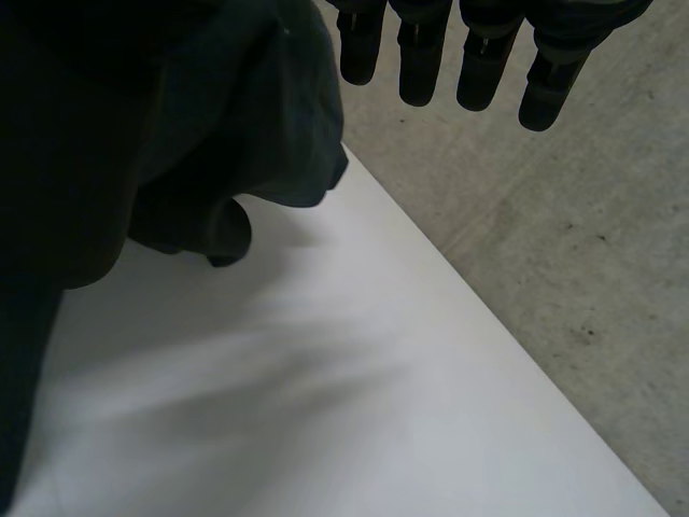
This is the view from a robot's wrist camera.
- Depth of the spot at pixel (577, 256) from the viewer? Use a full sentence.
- The spot at pixel (577, 256) appears at a camera distance of 533 mm.
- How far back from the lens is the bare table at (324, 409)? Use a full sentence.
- The bare table at (324, 409) has a depth from the camera of 333 mm.
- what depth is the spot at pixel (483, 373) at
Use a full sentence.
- Looking through the camera, the spot at pixel (483, 373) is about 475 mm away.
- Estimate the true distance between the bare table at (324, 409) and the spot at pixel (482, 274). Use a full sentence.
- The vector from the bare table at (324, 409) to the spot at pixel (482, 274) has a length of 362 mm.
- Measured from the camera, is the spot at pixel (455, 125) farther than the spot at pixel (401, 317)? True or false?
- true
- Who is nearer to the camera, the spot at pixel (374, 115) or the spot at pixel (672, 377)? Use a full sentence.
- Of the spot at pixel (374, 115) and the spot at pixel (672, 377), the camera is closer to the spot at pixel (672, 377).
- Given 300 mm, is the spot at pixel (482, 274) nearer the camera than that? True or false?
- false
